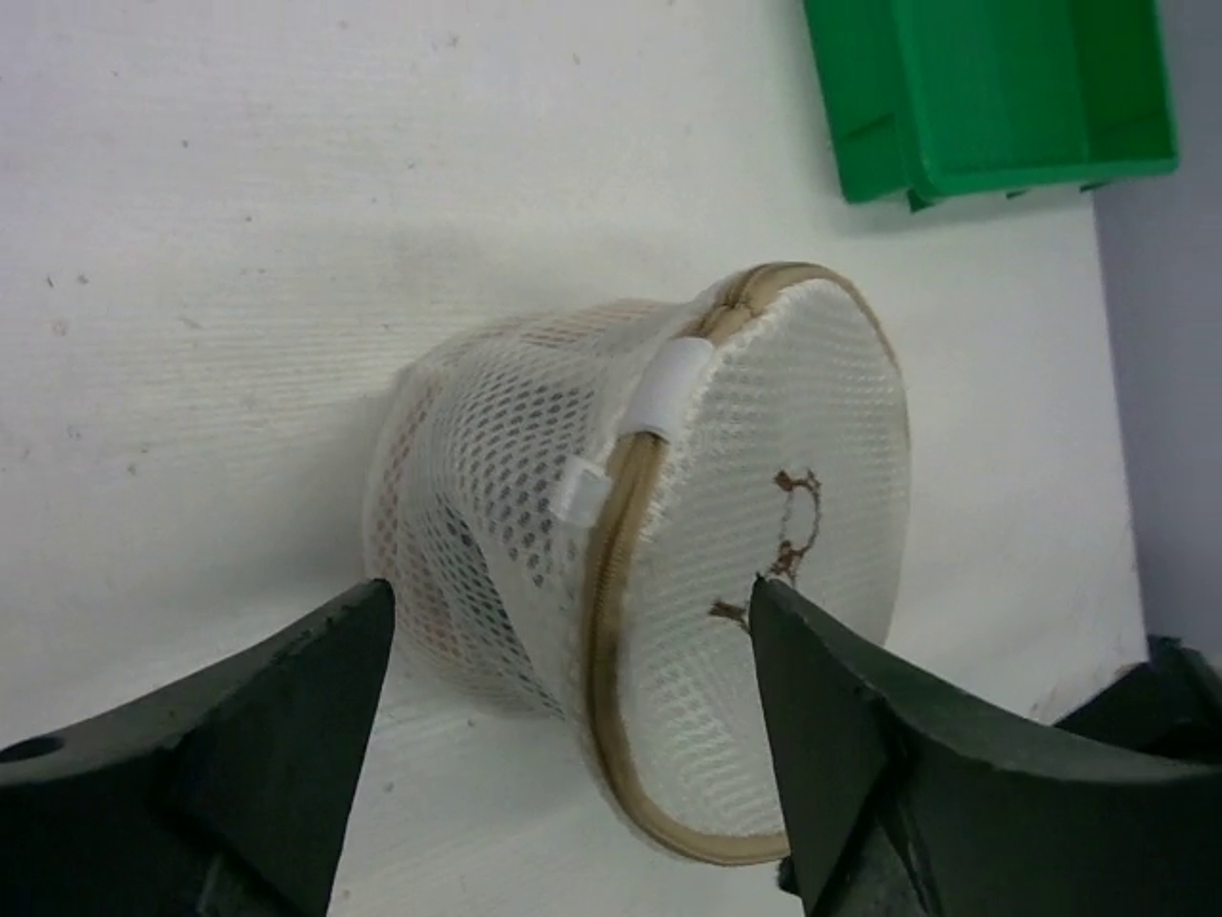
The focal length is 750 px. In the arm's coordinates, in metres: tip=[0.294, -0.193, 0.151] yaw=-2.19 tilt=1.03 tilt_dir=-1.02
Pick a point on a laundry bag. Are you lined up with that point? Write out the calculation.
Laundry bag: pixel (592, 476)
Where the gripper would land, going straight down: (555, 583)
Gap right in the picture ~ 0.005 m
Gap up in the picture ~ 0.023 m
Picture right, in the arm's axes = (cos(yaw), sin(yaw)) = (cos(-2.19), sin(-2.19)) = (-0.580, -0.814)
Picture up, in the arm's axes = (-sin(yaw), cos(yaw)) = (0.814, -0.580)
Move = gap right * picture right + gap up * picture up = 0.005 * (-0.580, -0.814) + 0.023 * (0.814, -0.580) = (0.016, -0.017) m
Goal = tip + move = (0.294, -0.193) + (0.016, -0.017) = (0.310, -0.210) m
Distance to move = sqrt(0.016**2 + (-0.017)**2) = 0.023 m
Lined up (within 0.02 m)? 0.023 >= 0.02, so no
